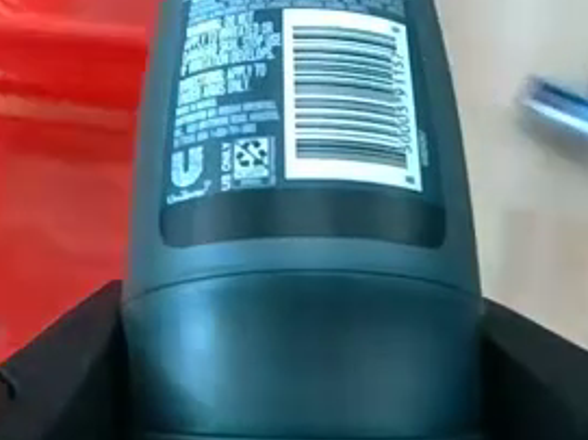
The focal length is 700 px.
**What's the distance from my viewpoint to the grey oval mini bottle at x=298, y=76 in mm?**
Roughly 85 mm from the viewpoint.

**What's the distance between the grey oval mini bottle at x=298, y=76 and the spot at x=506, y=37 in mm?**
Somewhere around 206 mm.

**Given 30 mm, is the spot at x=443, y=246 nearer the camera than that? Answer yes or no.**
No

**If you measured straight from the spot at x=443, y=246 to the spot at x=391, y=334 with a ruler, what would you get in mm?**
Estimated: 14 mm.

